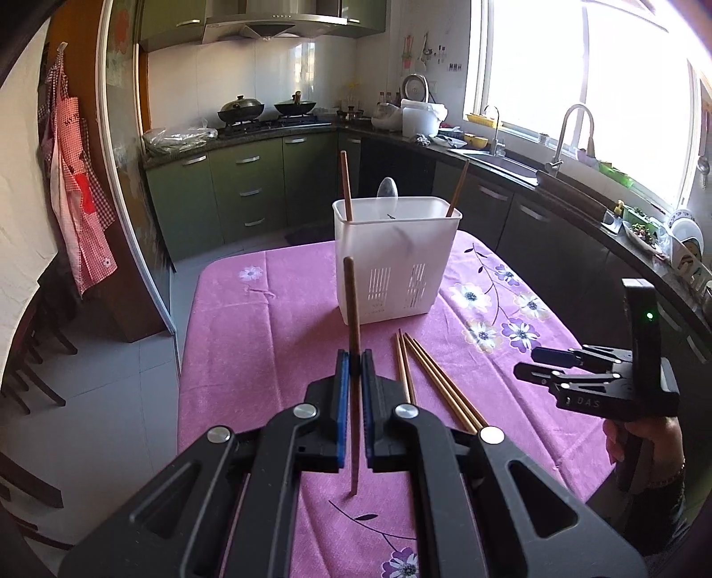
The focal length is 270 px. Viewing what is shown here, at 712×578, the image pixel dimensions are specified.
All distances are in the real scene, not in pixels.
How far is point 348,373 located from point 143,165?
172.4cm

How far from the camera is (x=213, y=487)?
0.047 meters

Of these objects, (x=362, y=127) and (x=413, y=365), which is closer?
(x=413, y=365)

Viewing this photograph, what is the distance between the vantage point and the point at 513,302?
1.376 feet

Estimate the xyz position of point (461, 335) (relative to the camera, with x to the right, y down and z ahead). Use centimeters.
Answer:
(15.3, 6.2, 36.1)

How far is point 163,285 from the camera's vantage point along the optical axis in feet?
4.161

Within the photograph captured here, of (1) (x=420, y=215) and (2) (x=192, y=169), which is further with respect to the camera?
(2) (x=192, y=169)

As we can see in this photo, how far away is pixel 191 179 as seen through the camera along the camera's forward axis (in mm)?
1328

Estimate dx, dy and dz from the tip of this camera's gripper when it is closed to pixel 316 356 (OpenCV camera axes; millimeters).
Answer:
(-45, 45, 199)

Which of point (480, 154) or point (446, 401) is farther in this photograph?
point (480, 154)

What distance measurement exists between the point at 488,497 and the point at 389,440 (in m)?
0.034

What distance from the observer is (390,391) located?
0.093 metres

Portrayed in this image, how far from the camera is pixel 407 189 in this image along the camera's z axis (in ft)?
4.295

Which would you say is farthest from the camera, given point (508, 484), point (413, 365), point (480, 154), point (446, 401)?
point (480, 154)

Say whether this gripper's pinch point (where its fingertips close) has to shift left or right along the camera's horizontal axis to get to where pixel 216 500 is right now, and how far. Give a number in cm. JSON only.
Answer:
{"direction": "left", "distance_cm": 3.3}

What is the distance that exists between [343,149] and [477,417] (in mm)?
1793

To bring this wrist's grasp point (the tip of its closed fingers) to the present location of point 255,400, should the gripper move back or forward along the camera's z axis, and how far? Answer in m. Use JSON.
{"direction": "forward", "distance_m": 0.148}

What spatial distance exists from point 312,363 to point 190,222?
1.617m

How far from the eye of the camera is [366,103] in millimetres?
1892

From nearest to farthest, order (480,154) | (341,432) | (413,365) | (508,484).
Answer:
1. (508,484)
2. (341,432)
3. (413,365)
4. (480,154)

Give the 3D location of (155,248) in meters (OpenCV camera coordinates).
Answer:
(-1.143, -0.249, 1.267)

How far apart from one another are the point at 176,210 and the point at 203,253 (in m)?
0.378

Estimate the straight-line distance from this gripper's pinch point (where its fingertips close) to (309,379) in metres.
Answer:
0.194

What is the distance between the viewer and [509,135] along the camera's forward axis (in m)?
1.163

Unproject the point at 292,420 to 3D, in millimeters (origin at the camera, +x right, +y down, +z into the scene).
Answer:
(-18, 39, 75)

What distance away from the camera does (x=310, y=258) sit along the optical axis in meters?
0.493

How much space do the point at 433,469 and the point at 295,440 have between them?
1.50 inches
